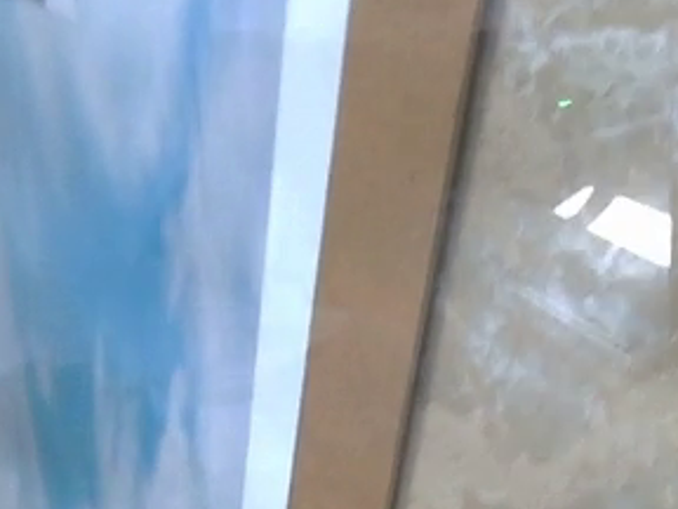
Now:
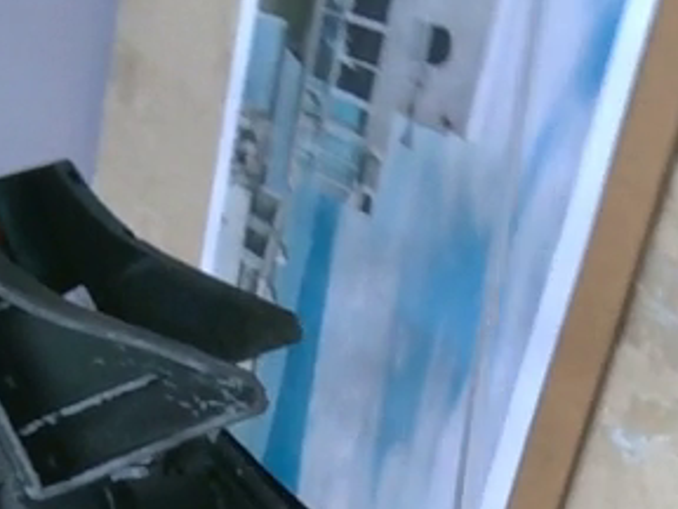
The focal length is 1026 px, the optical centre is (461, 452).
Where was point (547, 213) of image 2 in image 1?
[234, 162]
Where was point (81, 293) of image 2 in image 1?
out of view
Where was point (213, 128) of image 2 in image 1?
out of view
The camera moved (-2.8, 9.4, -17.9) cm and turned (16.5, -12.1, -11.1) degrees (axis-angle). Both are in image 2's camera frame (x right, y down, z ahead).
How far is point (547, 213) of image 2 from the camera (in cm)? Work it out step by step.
Match in image 1: (234, 162)
Lens distortion: small
Without the rotation = (234, 162) rotated by (-16.5, 12.1, 11.1) degrees = (487, 451)
Parallax in y = 451 − 213 = 238 px
Pixels from centre = 451 − 452 = -1 px
Depth = (focal length × move down − pixels from centre × move ahead) ÷ parallax = (1026 × 9.4 − (-1) × (-17.9)) ÷ 238 = (9644.4 − 17.9) ÷ 238 = 9626.5 ÷ 238 = 40.4 cm
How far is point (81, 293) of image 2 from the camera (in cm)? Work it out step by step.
Match in image 1: out of view, so can't triangulate
Estimated depth ≈ 41.3 cm
